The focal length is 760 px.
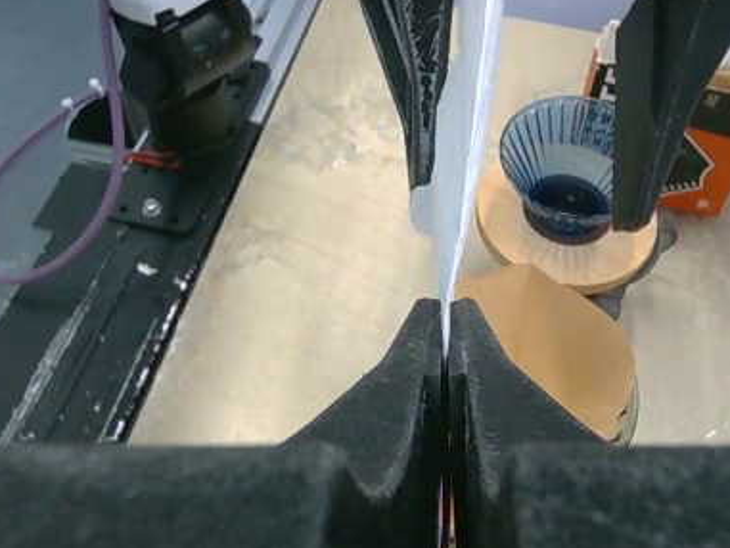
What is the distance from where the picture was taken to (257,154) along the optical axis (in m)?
0.64

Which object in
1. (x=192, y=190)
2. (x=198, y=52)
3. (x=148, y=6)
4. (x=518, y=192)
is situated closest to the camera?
(x=518, y=192)

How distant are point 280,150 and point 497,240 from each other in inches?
9.68

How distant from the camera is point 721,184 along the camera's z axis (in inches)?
22.33

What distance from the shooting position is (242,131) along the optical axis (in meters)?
0.65

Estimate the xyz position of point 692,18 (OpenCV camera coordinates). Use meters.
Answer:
(0.084, -0.066, 0.182)

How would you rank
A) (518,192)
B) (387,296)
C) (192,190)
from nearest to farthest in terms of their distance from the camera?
(518,192) < (387,296) < (192,190)

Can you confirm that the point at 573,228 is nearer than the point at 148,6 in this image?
Yes

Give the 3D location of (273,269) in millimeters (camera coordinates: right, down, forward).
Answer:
(-67, -4, 575)

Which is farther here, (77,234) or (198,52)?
(77,234)

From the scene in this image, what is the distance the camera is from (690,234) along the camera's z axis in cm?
59.2

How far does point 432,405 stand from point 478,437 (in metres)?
0.02

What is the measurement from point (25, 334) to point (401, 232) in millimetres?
273

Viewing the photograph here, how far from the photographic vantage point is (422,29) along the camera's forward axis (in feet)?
0.60

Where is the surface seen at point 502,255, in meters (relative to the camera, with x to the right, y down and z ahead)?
(0.087, -0.012, 0.467)

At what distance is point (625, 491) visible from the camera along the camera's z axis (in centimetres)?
3.2

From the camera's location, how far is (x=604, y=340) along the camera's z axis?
1.104 feet

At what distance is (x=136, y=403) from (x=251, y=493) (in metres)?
0.51

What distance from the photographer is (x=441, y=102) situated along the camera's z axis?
0.600 ft

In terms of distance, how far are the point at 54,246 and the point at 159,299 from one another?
9.2cm

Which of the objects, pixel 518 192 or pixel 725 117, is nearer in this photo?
pixel 518 192

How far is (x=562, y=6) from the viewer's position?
0.76 metres

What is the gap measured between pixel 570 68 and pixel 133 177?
16.24 inches
